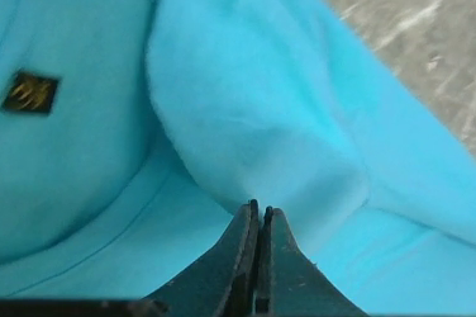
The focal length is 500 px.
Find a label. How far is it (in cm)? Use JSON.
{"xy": [29, 91], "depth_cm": 18.3}
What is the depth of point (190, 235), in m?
0.249
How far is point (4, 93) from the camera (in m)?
0.179
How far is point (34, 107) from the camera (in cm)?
18.6
